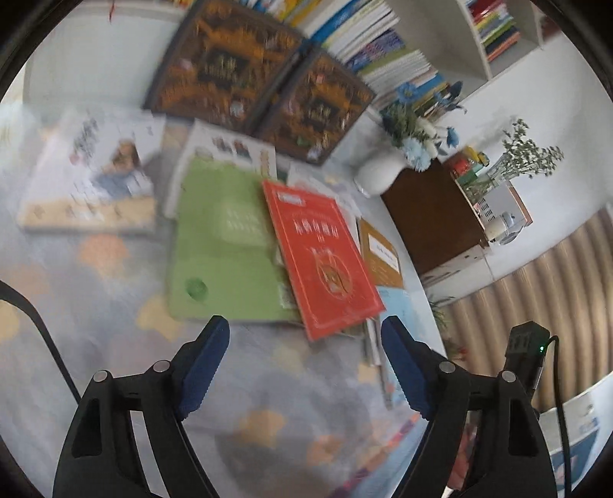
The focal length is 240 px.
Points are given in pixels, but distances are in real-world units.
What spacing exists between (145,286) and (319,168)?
0.46 m

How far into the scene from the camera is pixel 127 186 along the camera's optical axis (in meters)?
0.20

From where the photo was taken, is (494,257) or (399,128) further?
(494,257)

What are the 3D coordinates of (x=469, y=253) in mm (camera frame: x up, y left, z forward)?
(5, -556, 649)

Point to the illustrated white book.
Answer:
[88, 180]

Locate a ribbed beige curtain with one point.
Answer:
(536, 287)

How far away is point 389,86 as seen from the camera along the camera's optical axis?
1.496 ft

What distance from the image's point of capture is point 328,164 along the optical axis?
1.888ft

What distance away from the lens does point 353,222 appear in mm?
446

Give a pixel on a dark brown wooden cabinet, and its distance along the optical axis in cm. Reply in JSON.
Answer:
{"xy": [433, 218], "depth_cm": 60.3}

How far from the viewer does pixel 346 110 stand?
16.66 inches

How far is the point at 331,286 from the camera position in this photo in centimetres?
31.1

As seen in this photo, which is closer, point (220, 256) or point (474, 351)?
point (220, 256)

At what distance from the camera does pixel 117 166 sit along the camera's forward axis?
0.20 metres

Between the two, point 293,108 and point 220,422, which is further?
point 293,108

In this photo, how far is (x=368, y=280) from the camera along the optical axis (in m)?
0.37

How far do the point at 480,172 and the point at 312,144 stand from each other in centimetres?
79.1

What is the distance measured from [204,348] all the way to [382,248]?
0.46 m

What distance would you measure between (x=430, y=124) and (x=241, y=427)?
0.69 metres

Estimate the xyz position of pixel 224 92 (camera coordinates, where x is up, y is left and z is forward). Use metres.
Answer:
(0.270, 0.132, 0.307)
